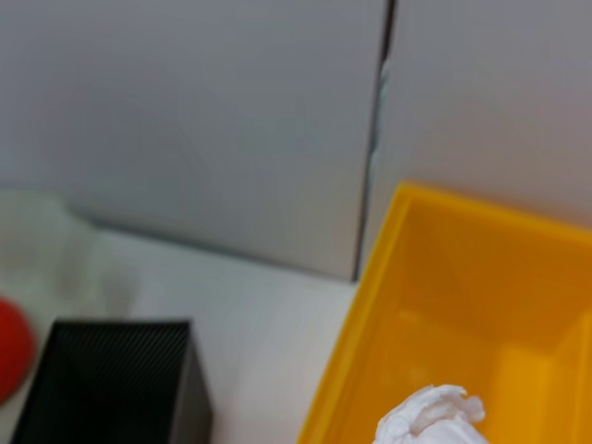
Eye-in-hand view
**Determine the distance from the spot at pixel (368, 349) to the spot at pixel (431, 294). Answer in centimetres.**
7.8

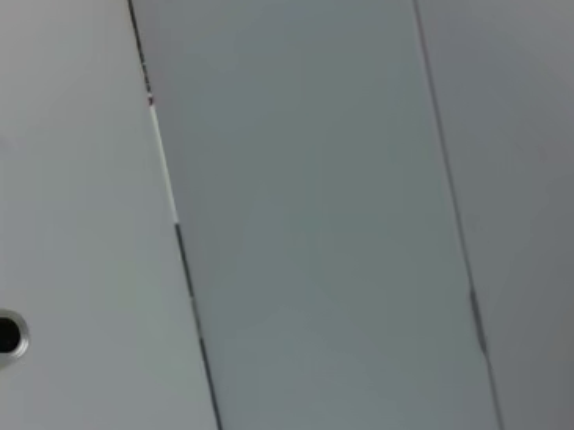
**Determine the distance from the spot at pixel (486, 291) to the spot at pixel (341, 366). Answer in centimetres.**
19.7

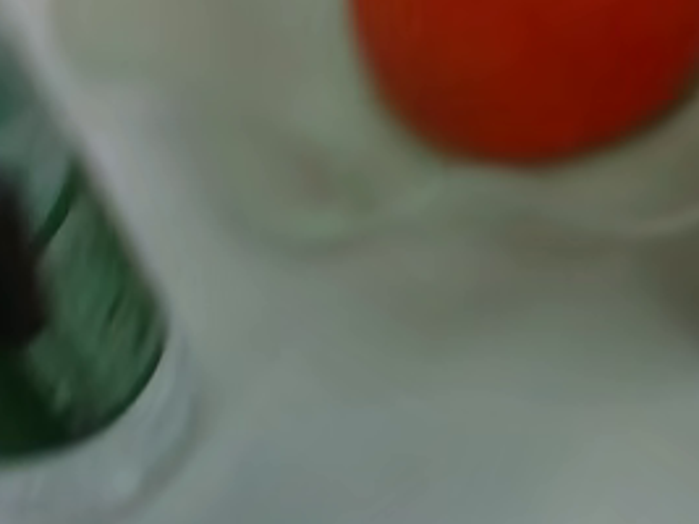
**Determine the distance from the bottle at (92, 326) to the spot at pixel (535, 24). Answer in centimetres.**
11.5

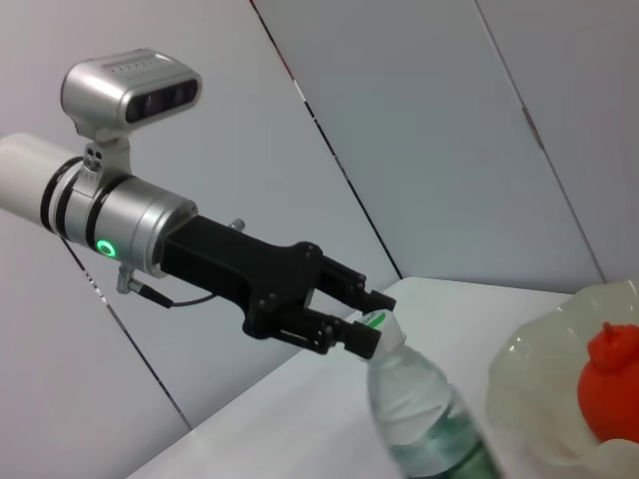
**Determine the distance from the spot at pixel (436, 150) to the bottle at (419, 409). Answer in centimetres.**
44.4

